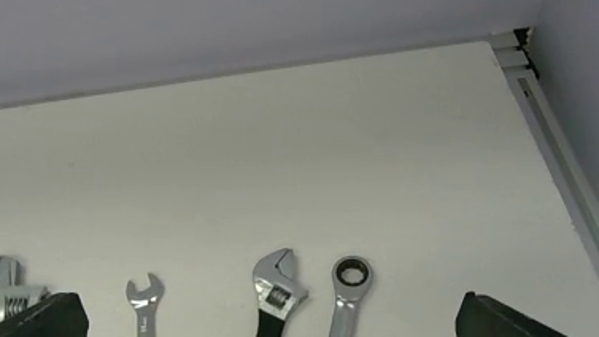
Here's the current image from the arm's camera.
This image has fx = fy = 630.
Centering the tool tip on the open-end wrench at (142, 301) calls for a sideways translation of 102 mm to the left.
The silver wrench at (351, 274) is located 368 mm from the end effector's fingertips.
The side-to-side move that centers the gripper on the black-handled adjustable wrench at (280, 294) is 10 mm to the right.
